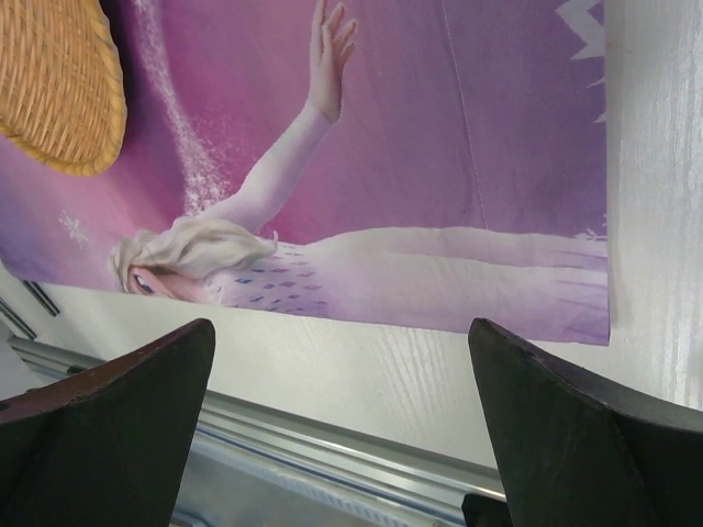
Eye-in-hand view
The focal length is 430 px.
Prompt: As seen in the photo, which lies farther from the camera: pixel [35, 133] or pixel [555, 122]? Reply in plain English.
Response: Pixel [35, 133], I'd say.

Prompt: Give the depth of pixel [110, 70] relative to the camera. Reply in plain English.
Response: Close to 22.4 centimetres.

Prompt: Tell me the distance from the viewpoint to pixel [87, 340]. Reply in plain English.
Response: The camera is 54.4 centimetres from pixel [87, 340].

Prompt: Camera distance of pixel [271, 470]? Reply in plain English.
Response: Looks like 49.6 centimetres.

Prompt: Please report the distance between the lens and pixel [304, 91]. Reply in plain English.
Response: Its depth is about 19.0 centimetres.

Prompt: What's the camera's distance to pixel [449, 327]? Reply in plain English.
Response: Maybe 23.5 centimetres.

